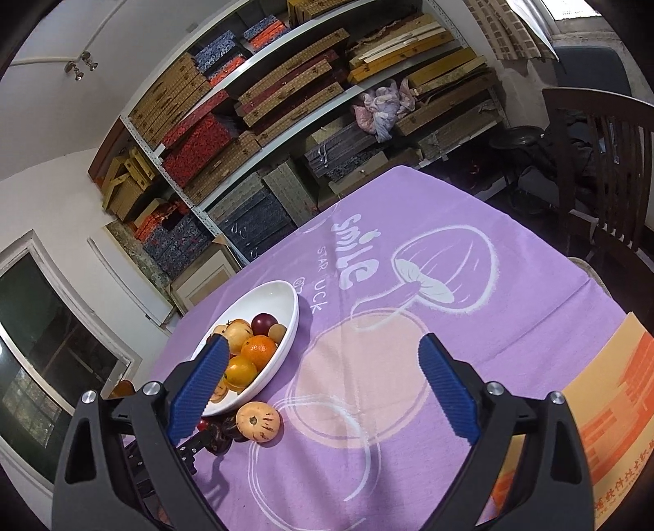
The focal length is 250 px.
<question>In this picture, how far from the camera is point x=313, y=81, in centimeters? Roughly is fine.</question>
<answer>104</answer>
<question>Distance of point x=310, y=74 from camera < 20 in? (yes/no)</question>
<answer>No.</answer>
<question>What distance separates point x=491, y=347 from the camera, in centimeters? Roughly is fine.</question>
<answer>16</answer>
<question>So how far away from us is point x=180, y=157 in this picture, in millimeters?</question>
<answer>1118</answer>
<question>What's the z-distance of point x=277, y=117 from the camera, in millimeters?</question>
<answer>1160</answer>
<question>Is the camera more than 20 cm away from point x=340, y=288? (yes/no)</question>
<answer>Yes.</answer>
